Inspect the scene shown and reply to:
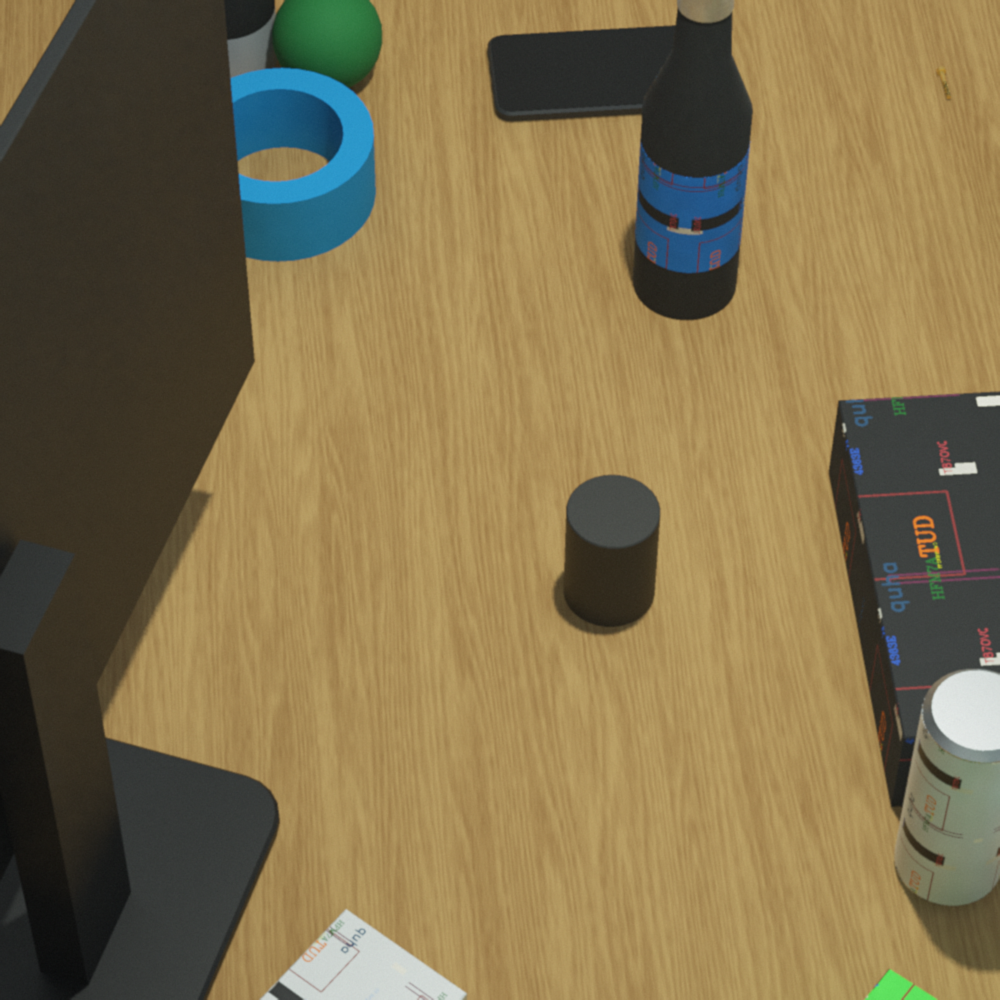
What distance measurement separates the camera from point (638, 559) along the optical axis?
1592 mm

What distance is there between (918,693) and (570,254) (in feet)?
1.301

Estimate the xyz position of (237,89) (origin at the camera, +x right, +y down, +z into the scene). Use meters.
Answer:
(-0.154, -0.241, 1.817)

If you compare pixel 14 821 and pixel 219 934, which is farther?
pixel 219 934

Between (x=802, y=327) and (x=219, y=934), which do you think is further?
(x=802, y=327)

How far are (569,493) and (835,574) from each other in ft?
0.497

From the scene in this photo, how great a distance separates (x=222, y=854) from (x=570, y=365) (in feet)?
1.231

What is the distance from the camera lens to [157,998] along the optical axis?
148.1cm

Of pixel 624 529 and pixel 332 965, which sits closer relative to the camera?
pixel 332 965

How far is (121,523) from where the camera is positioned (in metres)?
1.447

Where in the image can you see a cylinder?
(611, 550)

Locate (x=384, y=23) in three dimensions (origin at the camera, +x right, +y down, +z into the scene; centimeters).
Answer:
(-7.2, -29.6, 192.3)

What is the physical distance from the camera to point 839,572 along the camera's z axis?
1.656 meters

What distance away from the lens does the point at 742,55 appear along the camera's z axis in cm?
190.7

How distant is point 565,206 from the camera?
1.825 meters

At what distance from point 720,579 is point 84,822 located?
403 millimetres

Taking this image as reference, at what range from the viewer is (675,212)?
5.586 ft

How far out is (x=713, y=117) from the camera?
5.423 feet
